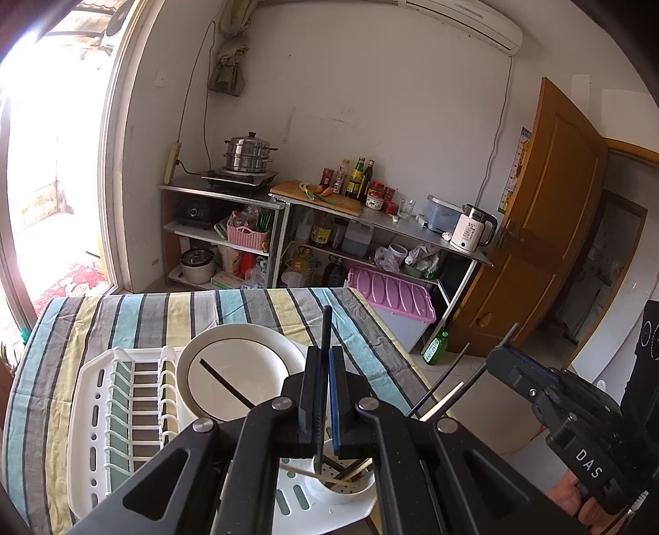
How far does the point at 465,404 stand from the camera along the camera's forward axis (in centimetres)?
124.4

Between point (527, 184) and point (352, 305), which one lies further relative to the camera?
point (527, 184)

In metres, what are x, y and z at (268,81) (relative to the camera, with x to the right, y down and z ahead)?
(-0.361, -1.296, 1.159)

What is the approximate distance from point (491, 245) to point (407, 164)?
0.70m

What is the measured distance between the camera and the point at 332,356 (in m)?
0.11

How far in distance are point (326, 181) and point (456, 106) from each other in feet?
3.27

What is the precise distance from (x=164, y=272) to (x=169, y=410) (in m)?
1.45

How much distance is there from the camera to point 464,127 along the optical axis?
117.3 centimetres

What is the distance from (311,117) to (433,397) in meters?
1.55

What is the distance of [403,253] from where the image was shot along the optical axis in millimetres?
1526

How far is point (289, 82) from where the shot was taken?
1167 millimetres

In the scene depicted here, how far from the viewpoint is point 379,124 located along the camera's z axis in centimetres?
126.5

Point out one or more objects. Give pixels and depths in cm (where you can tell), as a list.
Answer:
- steamer pot (249, 154): 114.8 cm
- black chopstick (326, 329)
- striped tablecloth (157, 313): 38.3 cm
- kettle (472, 228): 108.5 cm
- white plate (235, 371): 28.4 cm
- white dish rack (95, 420)

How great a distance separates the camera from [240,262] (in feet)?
5.04

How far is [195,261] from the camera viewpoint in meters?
1.41

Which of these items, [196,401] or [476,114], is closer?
[196,401]

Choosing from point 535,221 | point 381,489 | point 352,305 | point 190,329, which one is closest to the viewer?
point 381,489

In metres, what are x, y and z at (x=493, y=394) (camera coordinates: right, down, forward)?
(1.127, 0.721, 1.327)
